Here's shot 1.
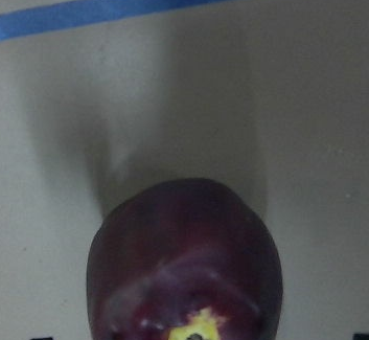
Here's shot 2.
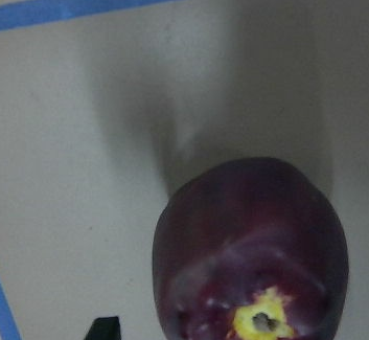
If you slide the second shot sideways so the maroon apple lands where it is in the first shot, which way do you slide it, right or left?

left

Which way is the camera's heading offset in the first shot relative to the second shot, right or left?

right

